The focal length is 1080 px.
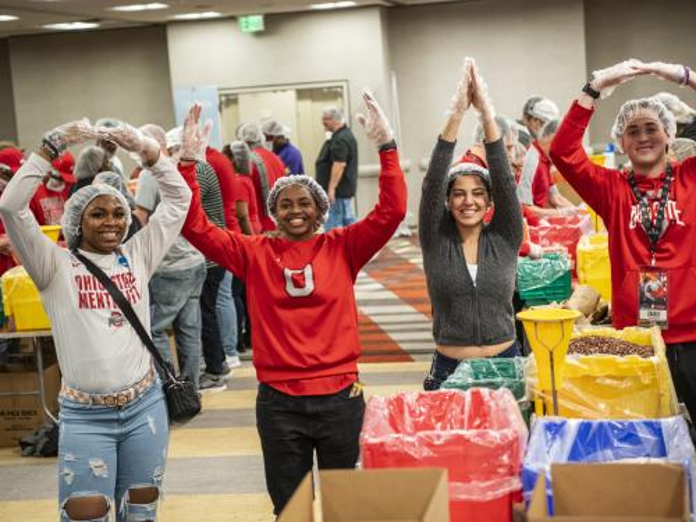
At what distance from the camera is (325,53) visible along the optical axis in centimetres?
1691

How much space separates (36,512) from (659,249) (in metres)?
3.57

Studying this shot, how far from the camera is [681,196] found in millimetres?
3638

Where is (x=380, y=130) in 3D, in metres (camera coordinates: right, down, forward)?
(0.11, -0.46, 3.78)

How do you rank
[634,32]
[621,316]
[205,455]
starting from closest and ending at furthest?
[621,316], [205,455], [634,32]

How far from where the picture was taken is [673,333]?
3630 mm

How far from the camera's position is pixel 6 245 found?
299 inches

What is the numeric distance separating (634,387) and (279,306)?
123cm

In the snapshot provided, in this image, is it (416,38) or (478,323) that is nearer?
(478,323)

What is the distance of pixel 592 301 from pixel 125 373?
2915 mm

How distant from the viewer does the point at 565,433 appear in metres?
2.57

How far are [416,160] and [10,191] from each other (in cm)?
1453

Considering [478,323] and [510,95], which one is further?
[510,95]

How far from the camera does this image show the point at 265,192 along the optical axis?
32.3 ft

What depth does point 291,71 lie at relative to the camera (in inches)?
672

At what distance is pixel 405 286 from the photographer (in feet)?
40.6

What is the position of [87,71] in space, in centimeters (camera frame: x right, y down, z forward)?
(-442, -320, 1829)

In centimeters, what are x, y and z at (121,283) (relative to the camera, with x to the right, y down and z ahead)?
(-81, 8, 385)

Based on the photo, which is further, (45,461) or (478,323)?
(45,461)

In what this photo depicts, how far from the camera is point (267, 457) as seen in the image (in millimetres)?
3768

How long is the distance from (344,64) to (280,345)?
1358cm

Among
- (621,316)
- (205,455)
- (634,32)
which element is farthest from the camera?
(634,32)

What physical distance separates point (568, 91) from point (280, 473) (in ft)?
47.2
